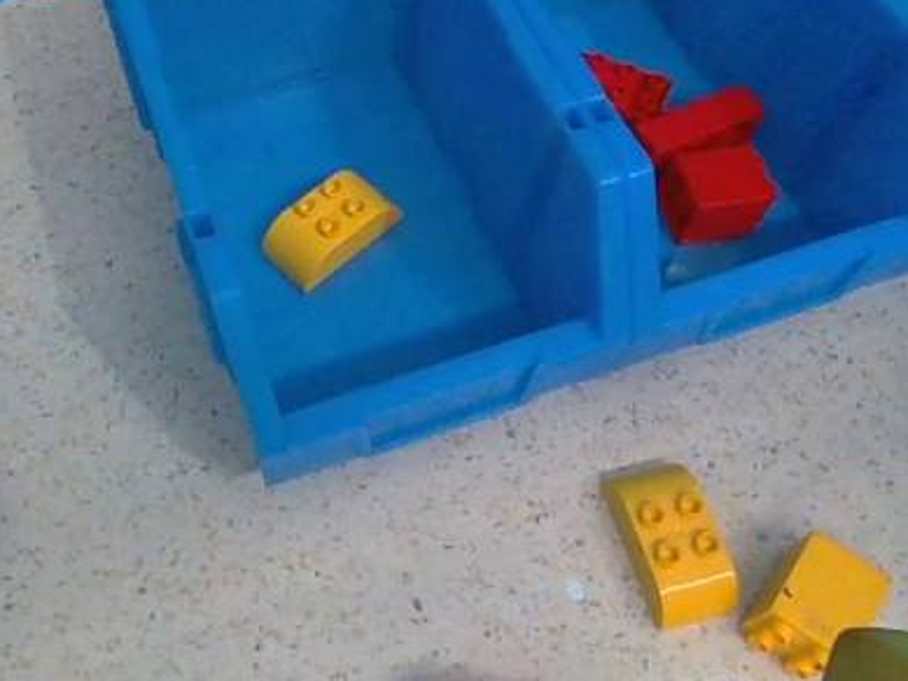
[request] If the gripper drifted off the small yellow lego at column 666, row 525 and ended up over the yellow brick at column 822, row 591, which way did it drift, right or left?
[reply] Right
[request] If paper is unrolled rightward across the image from beyond both, which of the small yellow lego at column 666, row 525 or the yellow brick at column 822, row 591 vanishes under it second?
[reply] The yellow brick
